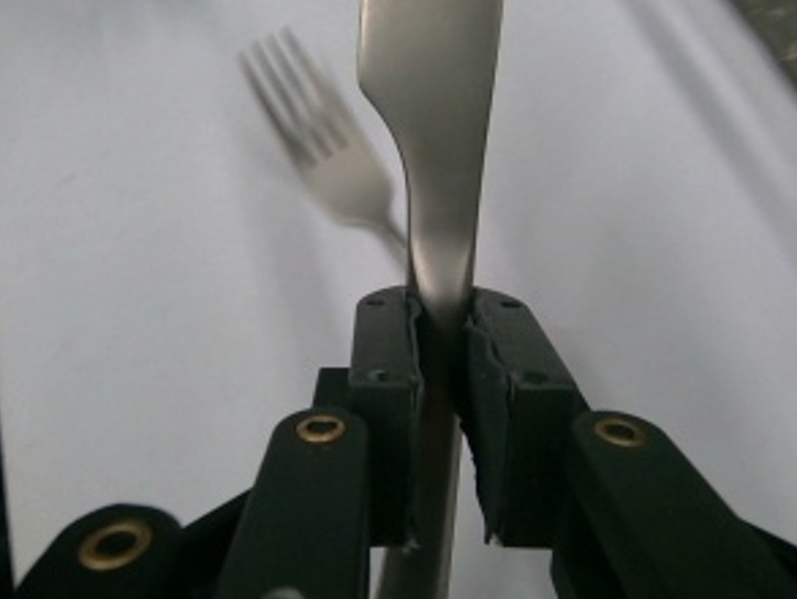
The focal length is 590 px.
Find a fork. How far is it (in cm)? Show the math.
Position in the image: (300, 99)
Edges: (299, 170), (363, 133)
Size in pixels = √((363 − 299)² + (170 − 133)²) = 74 px
Physical size ≈ 2.4 cm
Distance from the camera = focal length × physical size ÷ size in pixels = 590 × 2.4 ÷ 74 = 19.1 cm
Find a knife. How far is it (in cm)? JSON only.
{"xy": [431, 4], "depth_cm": 8.2}
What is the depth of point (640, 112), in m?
0.186
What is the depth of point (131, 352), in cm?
17.1
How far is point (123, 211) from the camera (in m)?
0.189
